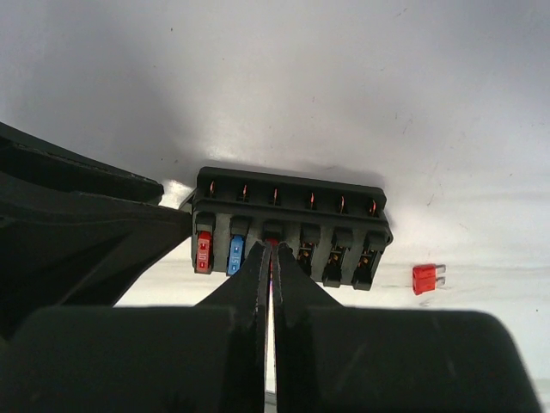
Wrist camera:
true distance pixel (71, 70) to pixel (494, 207) ... 0.205 m
measured distance pixel (508, 64) to pixel (497, 94) ... 0.011 m
pixel (58, 243) distance from pixel (479, 80) ... 0.163 m
distance camera to pixel (479, 80) ... 0.137 m
camera-to-pixel (497, 94) distance ... 0.140 m
greater camera distance (pixel (508, 64), pixel (58, 243)) ... pixel (508, 64)
